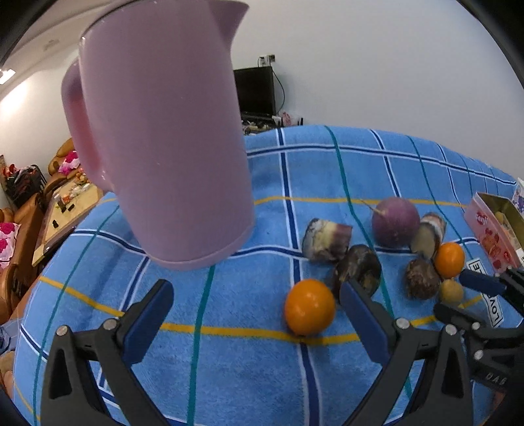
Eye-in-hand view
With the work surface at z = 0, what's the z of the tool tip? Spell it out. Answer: one inch
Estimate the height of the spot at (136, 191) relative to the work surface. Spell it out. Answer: three inches
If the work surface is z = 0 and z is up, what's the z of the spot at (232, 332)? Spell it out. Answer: zero inches
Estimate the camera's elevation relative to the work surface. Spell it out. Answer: five inches
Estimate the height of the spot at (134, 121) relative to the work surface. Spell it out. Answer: five inches
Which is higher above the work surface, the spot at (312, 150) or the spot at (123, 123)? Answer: the spot at (123, 123)
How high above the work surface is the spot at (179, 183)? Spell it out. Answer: three inches
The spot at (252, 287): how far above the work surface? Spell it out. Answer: zero inches
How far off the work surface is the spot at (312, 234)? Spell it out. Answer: one inch
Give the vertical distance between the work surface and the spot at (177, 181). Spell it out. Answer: three inches
